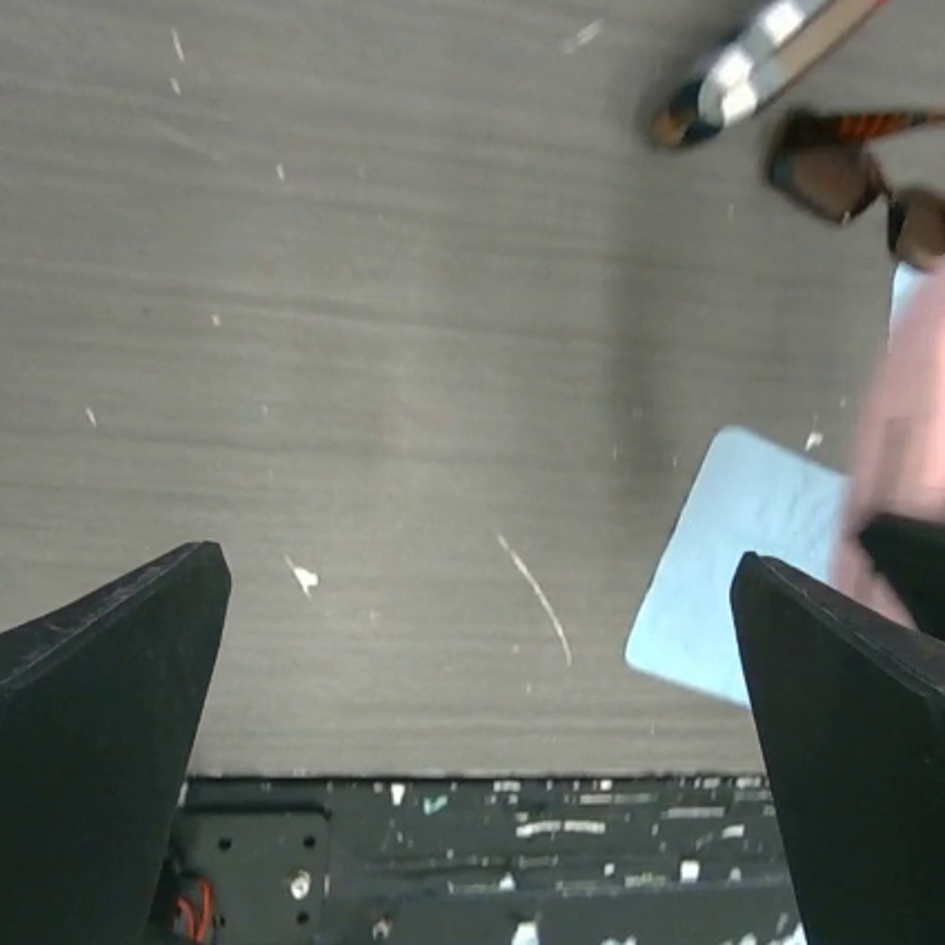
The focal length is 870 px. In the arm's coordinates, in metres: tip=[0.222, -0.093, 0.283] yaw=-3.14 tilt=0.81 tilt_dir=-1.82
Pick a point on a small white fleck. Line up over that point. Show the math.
Small white fleck: at (590, 32)
Going straight down, the gripper lands at: (337, 437)
Offset right in the picture ~ 0.121 m
Offset up in the picture ~ 0.196 m
Picture right, in the arm's axes = (cos(yaw), sin(yaw)) = (cos(-3.14), sin(-3.14)) = (-1.000, -0.002)
Picture up, in the arm's axes = (-sin(yaw), cos(yaw)) = (0.002, -1.000)
Move = offset right * picture right + offset up * picture up = 0.121 * (-1.000, -0.002) + 0.196 * (0.002, -1.000) = (-0.121, -0.196) m
Goal = tip + move = (0.222, -0.093) + (-0.121, -0.196) = (0.101, -0.289) m
Distance to move = sqrt((-0.121)**2 + (-0.196)**2) = 0.230 m
Lined up before moving (within 0.02 m)? 0.230 >= 0.02, so no
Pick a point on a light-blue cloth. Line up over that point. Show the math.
Light-blue cloth: at (763, 499)
Going straight down, the gripper lands at: (337, 437)
Offset right in the picture ~ 0.228 m
Offset up in the picture ~ -0.035 m
Picture right, in the arm's axes = (cos(yaw), sin(yaw)) = (cos(-3.14), sin(-3.14)) = (-1.000, -0.002)
Picture up, in the arm's axes = (-sin(yaw), cos(yaw)) = (0.002, -1.000)
Move = offset right * picture right + offset up * picture up = 0.228 * (-1.000, -0.002) + (-0.035) * (0.002, -1.000) = (-0.228, 0.035) m
Goal = tip + move = (0.222, -0.093) + (-0.228, 0.035) = (-0.006, -0.058) m
Distance to move = sqrt((-0.228)**2 + 0.035**2) = 0.231 m
Lined up before moving (within 0.02 m)? 0.231 >= 0.02, so no
